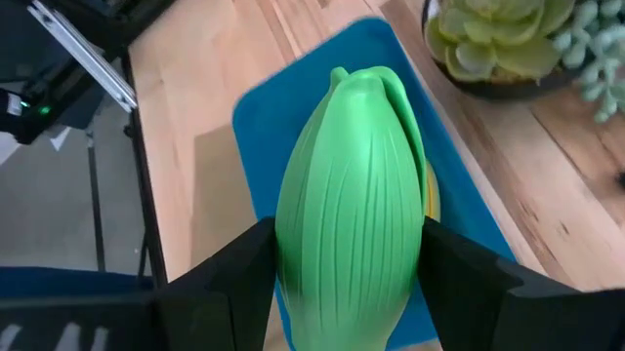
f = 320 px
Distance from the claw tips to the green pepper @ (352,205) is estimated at 3.4 cm.
